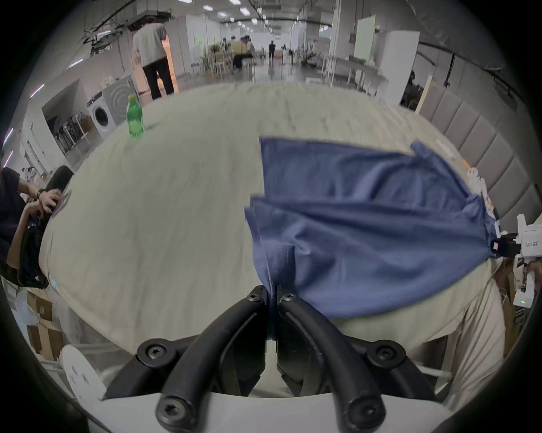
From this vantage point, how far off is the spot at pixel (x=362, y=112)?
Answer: 0.451 metres or so.
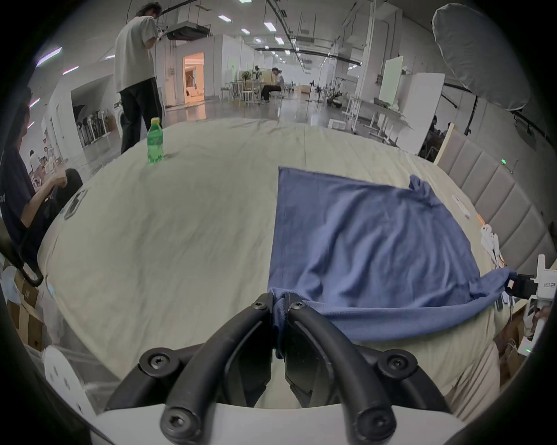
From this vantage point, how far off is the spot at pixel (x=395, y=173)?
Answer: 0.529 metres or so.
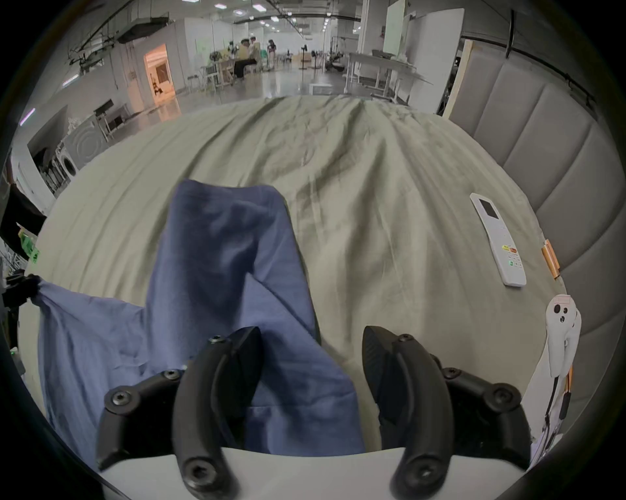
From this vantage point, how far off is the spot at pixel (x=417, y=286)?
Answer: 0.140 metres or so.
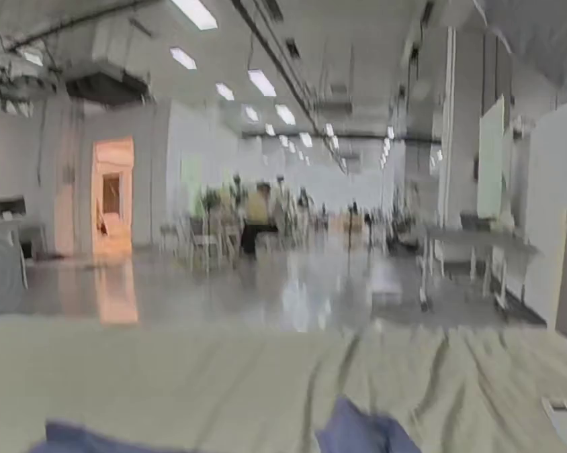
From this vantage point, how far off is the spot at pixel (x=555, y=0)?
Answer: 0.844 metres or so.
